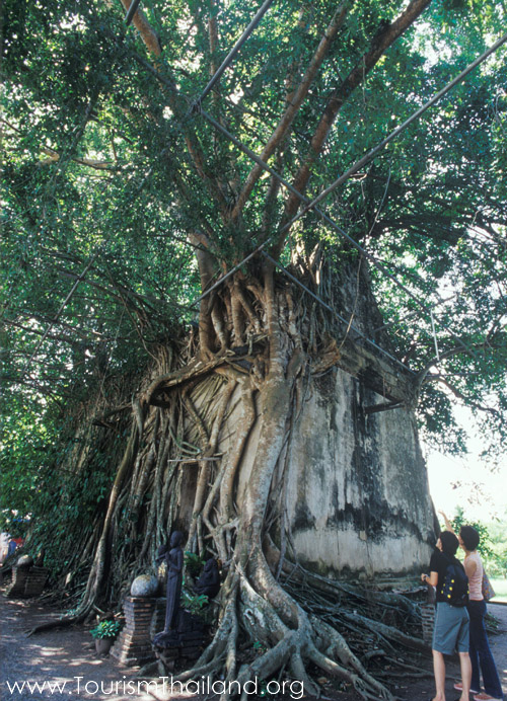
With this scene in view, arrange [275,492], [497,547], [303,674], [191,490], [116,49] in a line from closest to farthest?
1. [303,674]
2. [116,49]
3. [275,492]
4. [191,490]
5. [497,547]

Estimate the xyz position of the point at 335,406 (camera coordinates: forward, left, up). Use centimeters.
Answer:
(648, -116, -80)

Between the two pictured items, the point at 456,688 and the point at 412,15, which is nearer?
the point at 456,688

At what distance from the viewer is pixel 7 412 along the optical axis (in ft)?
28.6

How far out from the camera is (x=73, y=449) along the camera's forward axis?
950 cm

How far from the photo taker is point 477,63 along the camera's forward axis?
2678mm

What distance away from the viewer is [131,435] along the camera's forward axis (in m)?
7.20

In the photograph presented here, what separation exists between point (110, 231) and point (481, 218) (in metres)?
5.43

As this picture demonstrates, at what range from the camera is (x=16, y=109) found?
4.21 meters

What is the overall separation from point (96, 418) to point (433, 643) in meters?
6.13

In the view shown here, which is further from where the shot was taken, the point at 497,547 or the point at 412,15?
the point at 497,547

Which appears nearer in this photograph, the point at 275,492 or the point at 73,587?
the point at 275,492

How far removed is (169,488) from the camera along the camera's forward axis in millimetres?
6137

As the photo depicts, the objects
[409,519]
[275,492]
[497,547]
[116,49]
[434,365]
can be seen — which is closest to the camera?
[116,49]

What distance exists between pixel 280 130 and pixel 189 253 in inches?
126

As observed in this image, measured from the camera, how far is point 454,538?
3.33m

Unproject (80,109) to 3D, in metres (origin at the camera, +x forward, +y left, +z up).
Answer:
(4.32, 1.65, 2.29)

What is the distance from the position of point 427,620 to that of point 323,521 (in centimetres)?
146

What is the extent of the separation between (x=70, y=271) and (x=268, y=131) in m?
3.39

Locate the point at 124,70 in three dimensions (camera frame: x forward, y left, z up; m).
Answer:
(4.24, 1.21, 2.62)

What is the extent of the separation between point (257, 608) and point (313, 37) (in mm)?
5665

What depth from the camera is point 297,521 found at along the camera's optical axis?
5258 mm

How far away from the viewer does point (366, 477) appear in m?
6.59
